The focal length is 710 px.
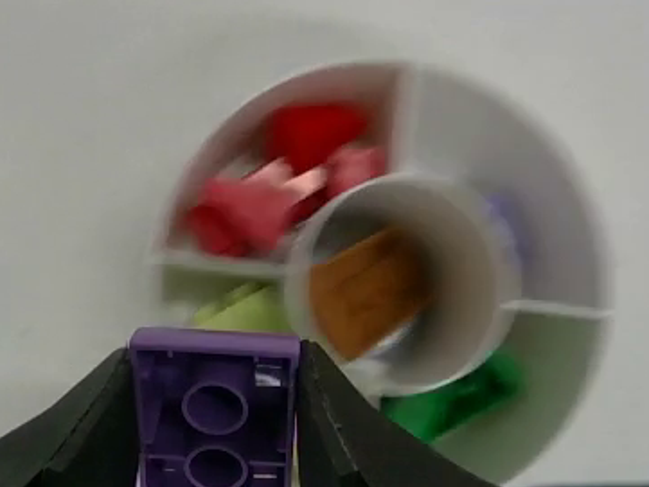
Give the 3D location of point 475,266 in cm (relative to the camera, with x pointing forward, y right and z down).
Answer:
(23.5, 4.8, 0.8)

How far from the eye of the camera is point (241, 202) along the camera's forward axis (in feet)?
0.782

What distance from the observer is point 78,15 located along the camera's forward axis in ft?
1.020

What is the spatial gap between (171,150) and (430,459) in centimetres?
24.9

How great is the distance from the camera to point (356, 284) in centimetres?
23.2

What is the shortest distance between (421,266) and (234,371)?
0.138 metres

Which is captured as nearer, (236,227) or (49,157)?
(236,227)

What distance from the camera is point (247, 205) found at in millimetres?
238

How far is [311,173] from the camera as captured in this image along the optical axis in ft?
0.814

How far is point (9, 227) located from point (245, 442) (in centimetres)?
20.7

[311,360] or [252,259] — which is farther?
[252,259]

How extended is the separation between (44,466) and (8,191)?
0.249 m

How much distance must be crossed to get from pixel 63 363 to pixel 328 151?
0.149m

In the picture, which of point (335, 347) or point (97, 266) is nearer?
point (335, 347)

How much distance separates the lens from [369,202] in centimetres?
22.6

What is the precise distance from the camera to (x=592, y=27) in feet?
1.132

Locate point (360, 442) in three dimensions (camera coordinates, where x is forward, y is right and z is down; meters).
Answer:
(0.091, 0.004, 0.026)

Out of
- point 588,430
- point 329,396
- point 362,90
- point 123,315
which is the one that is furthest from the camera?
point 588,430

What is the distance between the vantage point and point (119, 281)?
304mm

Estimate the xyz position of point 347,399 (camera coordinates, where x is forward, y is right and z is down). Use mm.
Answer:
(109, 3, 24)

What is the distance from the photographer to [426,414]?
0.880ft

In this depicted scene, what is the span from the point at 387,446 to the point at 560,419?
0.162 metres

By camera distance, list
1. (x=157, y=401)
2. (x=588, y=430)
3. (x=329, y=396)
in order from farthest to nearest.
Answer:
(x=588, y=430)
(x=157, y=401)
(x=329, y=396)
